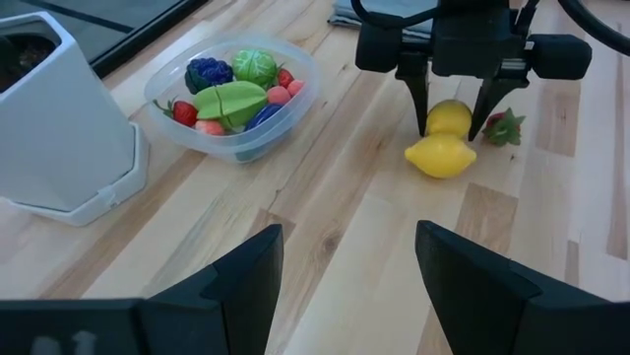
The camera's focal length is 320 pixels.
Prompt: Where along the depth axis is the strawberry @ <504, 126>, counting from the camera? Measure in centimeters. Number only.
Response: 32.9

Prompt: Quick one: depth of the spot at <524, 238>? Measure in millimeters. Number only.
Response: 278

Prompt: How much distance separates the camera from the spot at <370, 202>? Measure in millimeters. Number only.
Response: 307

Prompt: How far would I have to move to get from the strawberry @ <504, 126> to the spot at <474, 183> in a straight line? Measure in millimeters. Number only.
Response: 72

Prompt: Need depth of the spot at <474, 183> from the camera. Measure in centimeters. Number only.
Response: 31.3

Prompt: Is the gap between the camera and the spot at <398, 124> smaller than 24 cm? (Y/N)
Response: N

